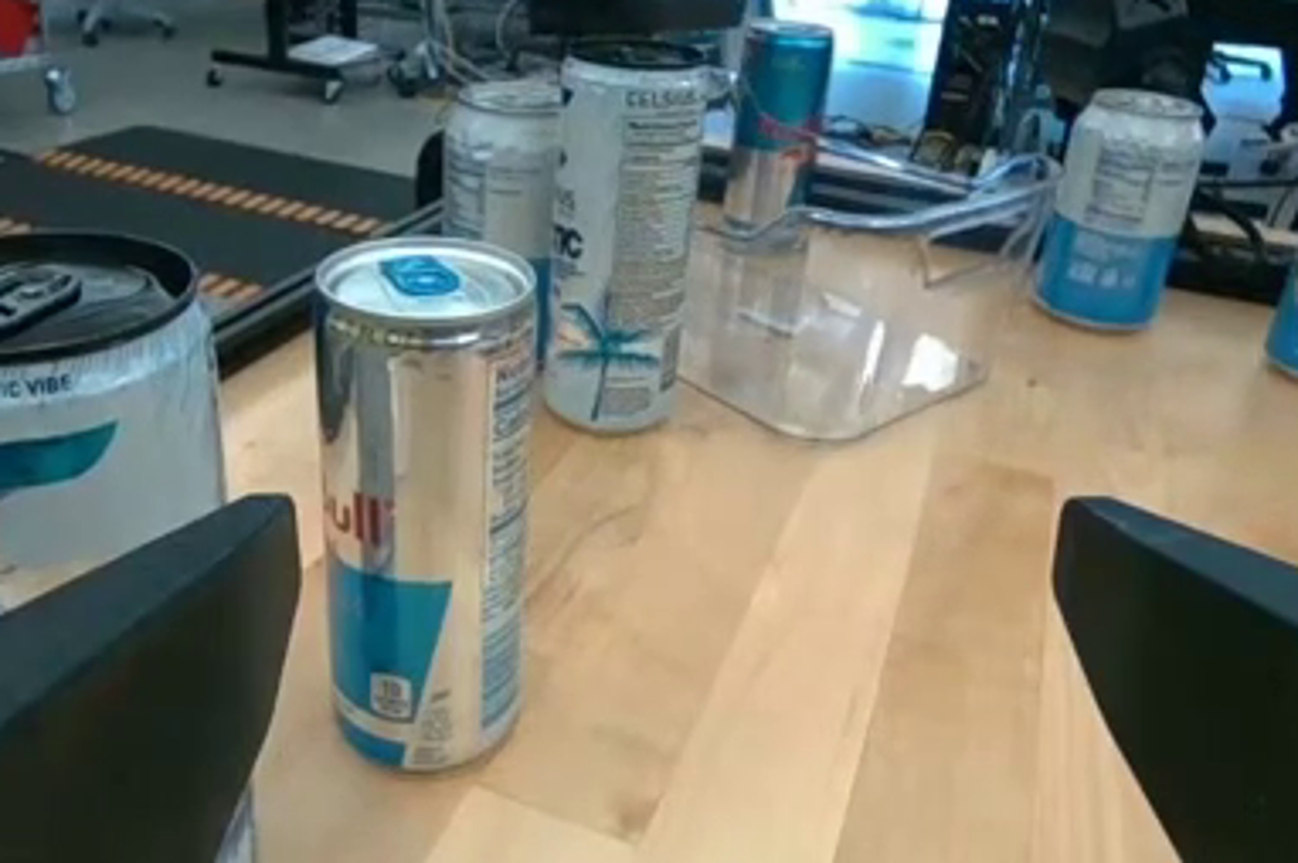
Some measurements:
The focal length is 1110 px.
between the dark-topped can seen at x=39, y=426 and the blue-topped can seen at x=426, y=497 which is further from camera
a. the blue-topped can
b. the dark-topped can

a

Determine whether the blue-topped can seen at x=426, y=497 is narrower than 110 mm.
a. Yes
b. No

a

